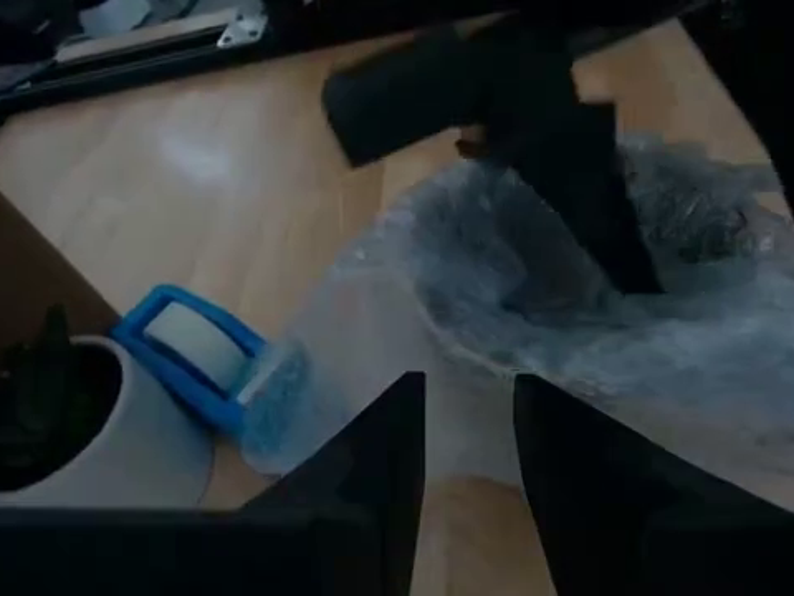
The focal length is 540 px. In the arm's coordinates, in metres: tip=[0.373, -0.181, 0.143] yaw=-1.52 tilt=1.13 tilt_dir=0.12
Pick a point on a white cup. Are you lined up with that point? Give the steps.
White cup: at (85, 437)
Spot straight below the gripper: below the image
Error right in the image ≈ -0.159 m
Error up in the image ≈ 0.049 m
Image right, in the arm's axes = (cos(yaw), sin(yaw)) = (cos(-1.52), sin(-1.52)) = (0.051, -0.999)
Image up, in the arm's axes = (-sin(yaw), cos(yaw)) = (0.999, 0.051)
Move = error right × image right + error up × image up = -0.159 × (0.051, -0.999) + 0.049 × (0.999, 0.051) = (0.041, 0.161) m
Goal = tip + move = (0.373, -0.181) + (0.041, 0.161) = (0.414, -0.020) m
Length of the move = √(0.041² + 0.161²) = 0.166 m
Lined up (within 0.02 m)? 0.166 ≥ 0.02, so no
